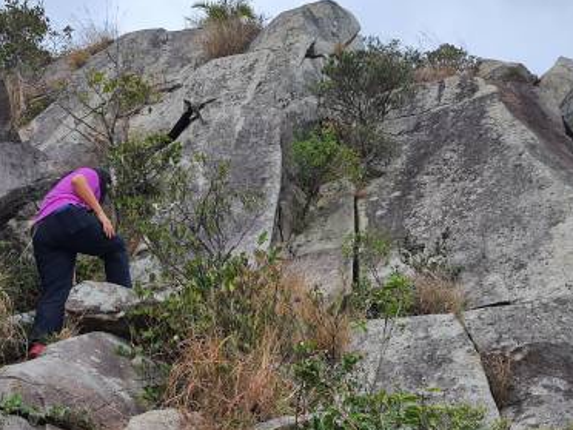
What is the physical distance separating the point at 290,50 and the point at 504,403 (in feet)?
20.6

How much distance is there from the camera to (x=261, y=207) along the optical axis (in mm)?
9045

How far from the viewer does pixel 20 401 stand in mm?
5228

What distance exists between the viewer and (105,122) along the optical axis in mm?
9536

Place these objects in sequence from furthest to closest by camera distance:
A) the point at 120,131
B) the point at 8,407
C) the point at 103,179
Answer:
the point at 120,131 → the point at 103,179 → the point at 8,407

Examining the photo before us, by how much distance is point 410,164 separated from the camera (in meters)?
10.1

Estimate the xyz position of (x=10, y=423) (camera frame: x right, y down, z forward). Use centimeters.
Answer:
(-147, 111, 512)

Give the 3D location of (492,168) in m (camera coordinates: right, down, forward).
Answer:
(2.01, -0.45, 9.54)

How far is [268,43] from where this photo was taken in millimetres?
12038

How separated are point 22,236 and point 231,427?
389 cm

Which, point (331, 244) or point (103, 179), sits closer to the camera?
point (103, 179)

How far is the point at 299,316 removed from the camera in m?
6.59

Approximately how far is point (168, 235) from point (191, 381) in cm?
214

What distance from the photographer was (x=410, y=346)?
6.85 m

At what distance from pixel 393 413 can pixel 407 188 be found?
15.8 feet

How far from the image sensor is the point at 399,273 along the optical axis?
319 inches

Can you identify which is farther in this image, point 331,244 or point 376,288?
point 331,244

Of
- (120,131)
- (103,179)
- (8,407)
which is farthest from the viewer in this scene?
(120,131)

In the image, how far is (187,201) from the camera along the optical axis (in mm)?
8606

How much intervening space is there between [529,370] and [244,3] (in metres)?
8.63

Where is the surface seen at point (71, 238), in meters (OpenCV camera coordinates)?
(-1.57, 0.17, 7.11)

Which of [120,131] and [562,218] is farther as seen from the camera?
[120,131]

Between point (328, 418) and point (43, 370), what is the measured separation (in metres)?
1.79
